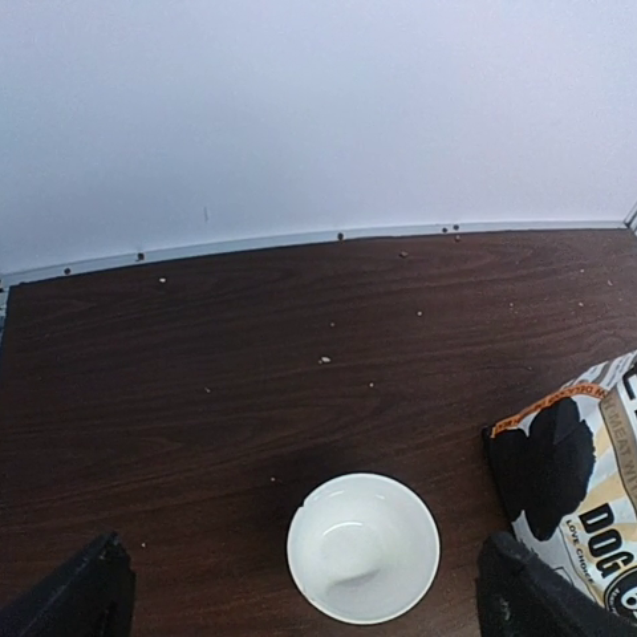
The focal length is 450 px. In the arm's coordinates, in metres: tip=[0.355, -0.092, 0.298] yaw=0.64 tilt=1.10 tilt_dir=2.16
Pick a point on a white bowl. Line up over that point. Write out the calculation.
White bowl: pixel (362, 547)
Spot straight below the gripper: (268, 613)
Gap right in the picture ≈ 0.077 m
Gap up in the picture ≈ 0.057 m
Picture right, in the arm's axes = (cos(yaw), sin(yaw)) = (cos(0.64), sin(0.64)) = (0.802, 0.597)
Picture up, in the arm's axes = (-sin(yaw), cos(yaw)) = (-0.597, 0.802)
Move = gap right · picture right + gap up · picture up = 0.077 · (0.802, 0.597) + 0.057 · (-0.597, 0.802) = (0.028, 0.092) m
Goal = tip + move = (0.355, -0.092) + (0.028, 0.092) = (0.383, 0.000) m
Length of the move = √(0.028² + 0.092²) = 0.096 m
Lined up to begin with (within 0.02 m)? 0.096 ≥ 0.02, so no
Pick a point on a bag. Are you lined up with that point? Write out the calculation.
Bag: pixel (621, 490)
Spot straight below the gripper: (268, 613)
Gap right in the picture ≈ 0.217 m
Gap up in the picture ≈ 0.045 m
Picture right, in the arm's axes = (cos(yaw), sin(yaw)) = (cos(0.64), sin(0.64)) = (0.802, 0.597)
Picture up, in the arm's axes = (-sin(yaw), cos(yaw)) = (-0.597, 0.802)
Move = gap right · picture right + gap up · picture up = 0.217 · (0.802, 0.597) + 0.045 · (-0.597, 0.802) = (0.147, 0.166) m
Goal = tip + move = (0.355, -0.092) + (0.147, 0.166) = (0.502, 0.074) m
Length of the move = √(0.147² + 0.166²) = 0.222 m
Lined up (within 0.02 m)? 0.222 ≥ 0.02, so no
